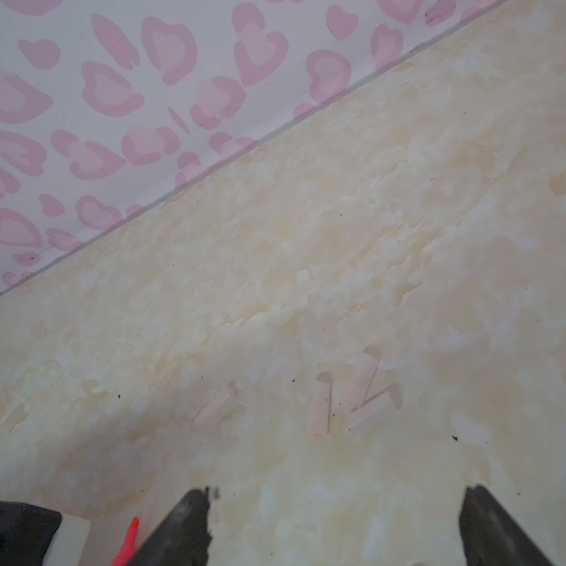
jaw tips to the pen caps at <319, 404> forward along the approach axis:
0.16 m
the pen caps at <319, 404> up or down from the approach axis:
down
